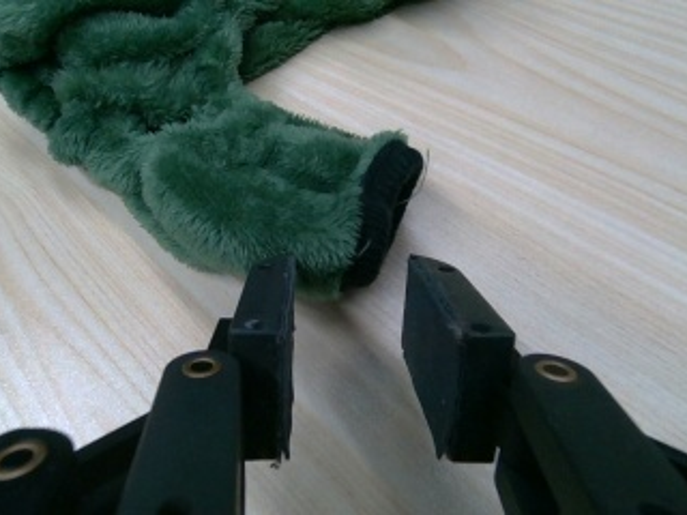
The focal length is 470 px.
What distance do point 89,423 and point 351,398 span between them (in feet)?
0.228

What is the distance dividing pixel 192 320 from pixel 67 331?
38 millimetres

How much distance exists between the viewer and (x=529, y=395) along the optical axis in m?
0.064

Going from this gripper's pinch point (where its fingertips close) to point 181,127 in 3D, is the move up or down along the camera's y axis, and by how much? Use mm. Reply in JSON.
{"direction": "up", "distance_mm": 46}

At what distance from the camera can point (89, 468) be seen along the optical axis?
5.6cm

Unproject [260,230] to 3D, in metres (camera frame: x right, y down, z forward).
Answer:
(-0.021, -0.007, 0.114)

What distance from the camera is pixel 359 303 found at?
5.28 inches

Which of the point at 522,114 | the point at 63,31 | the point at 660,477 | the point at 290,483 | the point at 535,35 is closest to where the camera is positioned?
the point at 660,477

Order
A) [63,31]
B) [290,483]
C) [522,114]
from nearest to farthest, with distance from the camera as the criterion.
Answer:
[290,483], [63,31], [522,114]

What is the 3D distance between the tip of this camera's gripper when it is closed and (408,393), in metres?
0.034

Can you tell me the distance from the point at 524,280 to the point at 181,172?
101 millimetres

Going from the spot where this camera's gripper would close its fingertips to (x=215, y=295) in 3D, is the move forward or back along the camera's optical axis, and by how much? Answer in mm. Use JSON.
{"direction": "forward", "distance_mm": 23}

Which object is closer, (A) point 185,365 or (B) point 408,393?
(A) point 185,365

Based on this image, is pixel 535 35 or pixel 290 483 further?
pixel 535 35

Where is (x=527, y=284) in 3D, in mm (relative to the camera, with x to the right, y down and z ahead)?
(51, 8, 136)

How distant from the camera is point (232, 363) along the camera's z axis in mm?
67

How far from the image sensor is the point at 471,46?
0.615 feet

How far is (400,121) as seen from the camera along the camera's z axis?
0.169 m

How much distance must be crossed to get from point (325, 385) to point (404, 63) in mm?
129

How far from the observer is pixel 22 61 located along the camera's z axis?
0.142 metres

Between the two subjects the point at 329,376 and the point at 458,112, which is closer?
the point at 329,376

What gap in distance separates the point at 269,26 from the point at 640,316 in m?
0.156

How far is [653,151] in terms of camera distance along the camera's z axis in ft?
0.518

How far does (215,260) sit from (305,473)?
59mm

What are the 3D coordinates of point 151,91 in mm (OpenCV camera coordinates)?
(-62, -54, 146)

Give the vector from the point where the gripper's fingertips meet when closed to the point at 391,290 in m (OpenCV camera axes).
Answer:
(0.014, 0.003, 0.023)

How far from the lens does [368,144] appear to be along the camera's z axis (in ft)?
0.401
